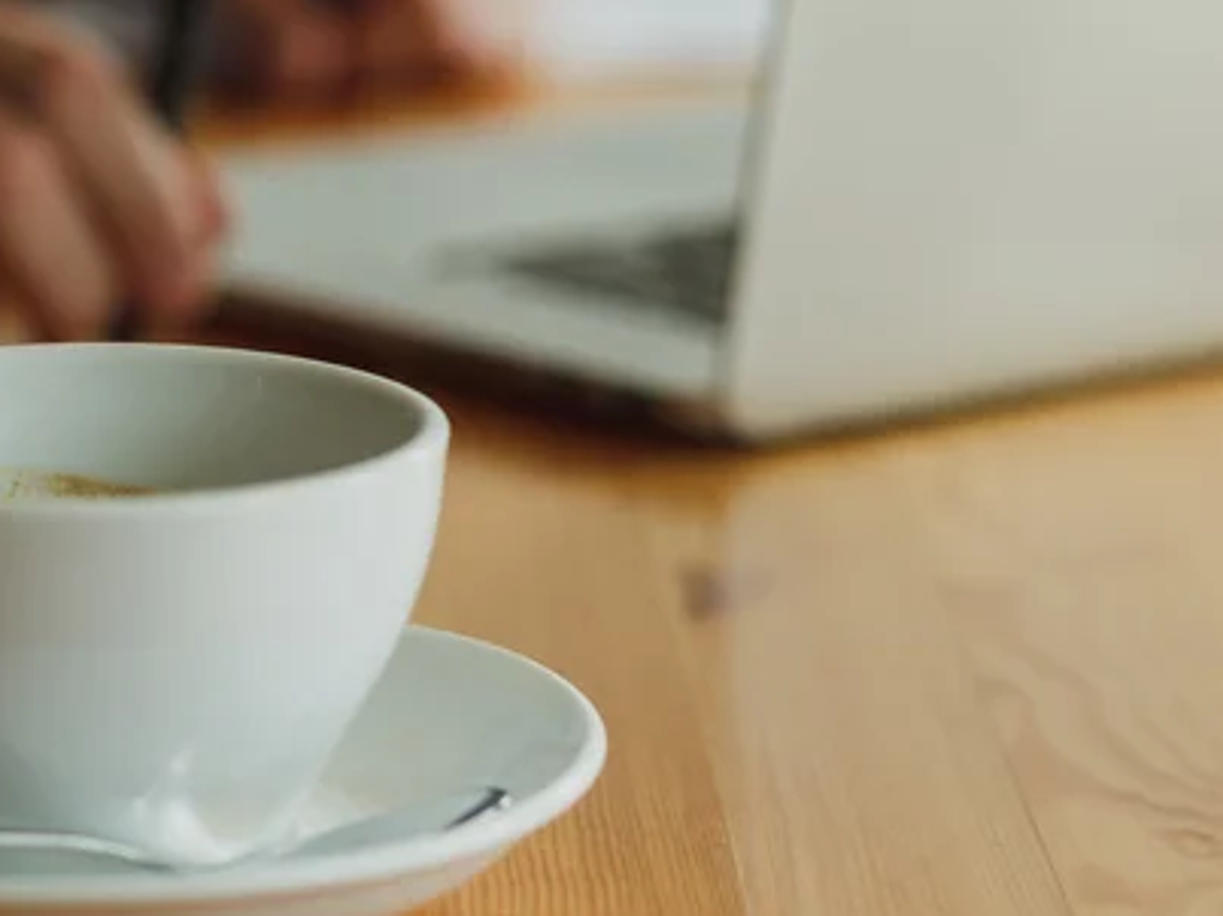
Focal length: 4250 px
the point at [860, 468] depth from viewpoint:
0.945 m
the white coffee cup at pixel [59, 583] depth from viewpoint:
0.567 m
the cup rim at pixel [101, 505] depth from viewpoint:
0.565 m
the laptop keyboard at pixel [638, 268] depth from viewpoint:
1.095 m
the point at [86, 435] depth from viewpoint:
0.635 m
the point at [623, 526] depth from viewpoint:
0.890 m
